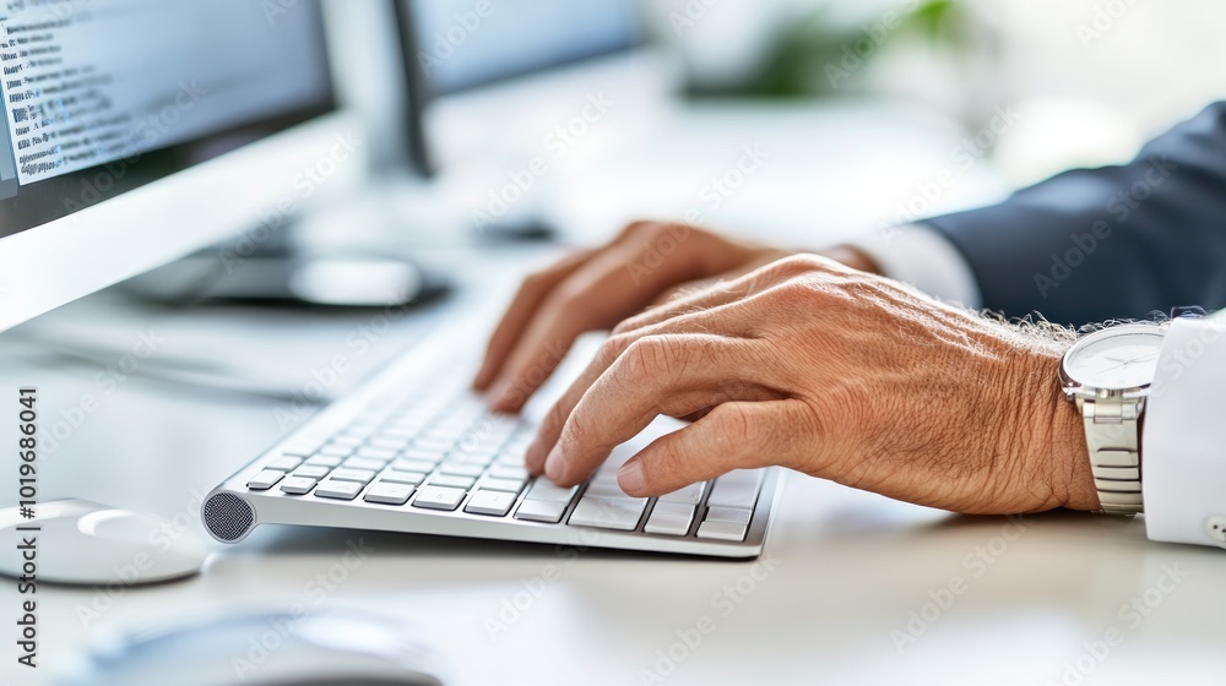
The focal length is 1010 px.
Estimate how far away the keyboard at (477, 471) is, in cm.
50.2
